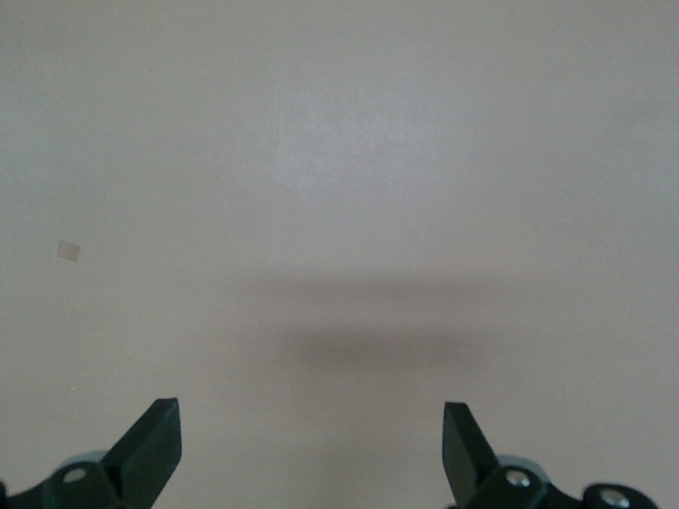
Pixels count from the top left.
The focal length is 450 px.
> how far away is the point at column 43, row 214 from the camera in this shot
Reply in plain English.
The point at column 43, row 214 sits 59.3 cm from the camera.
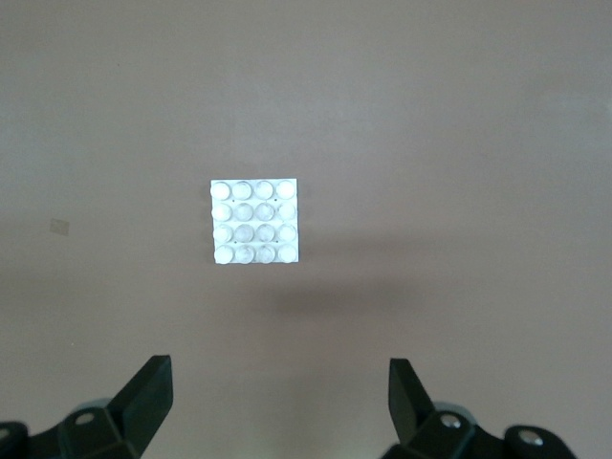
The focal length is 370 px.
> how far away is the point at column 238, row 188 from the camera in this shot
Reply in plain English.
The point at column 238, row 188 sits 54.0 cm from the camera.
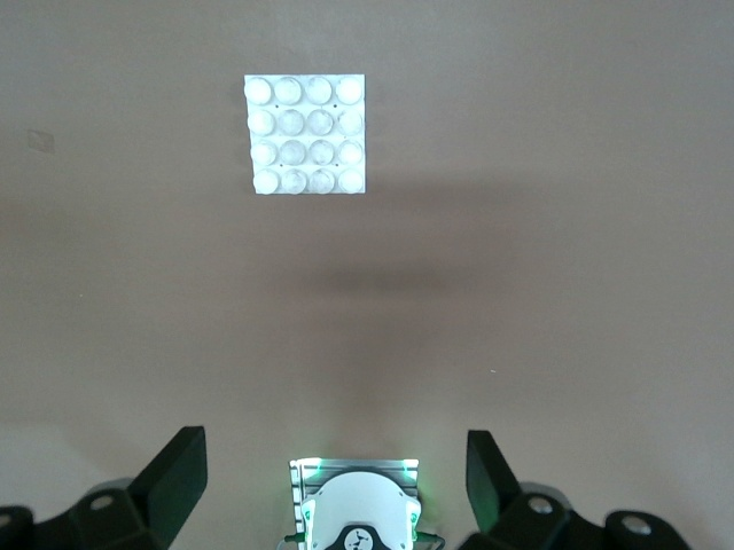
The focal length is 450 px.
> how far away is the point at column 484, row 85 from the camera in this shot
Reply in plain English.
The point at column 484, row 85 sits 47.3 cm from the camera.
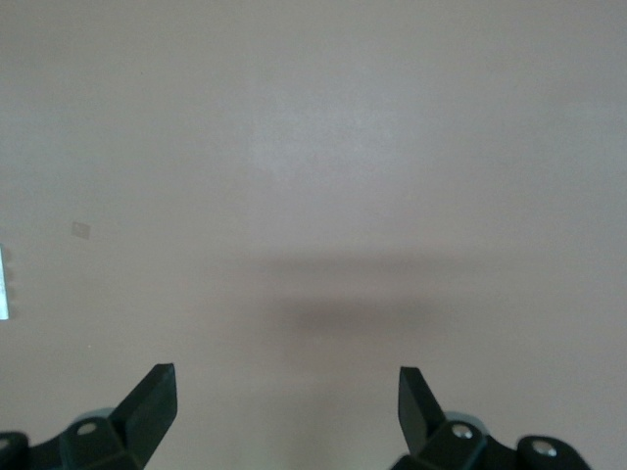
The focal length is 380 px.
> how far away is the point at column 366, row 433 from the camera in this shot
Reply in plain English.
The point at column 366, row 433 sits 60.9 cm from the camera.
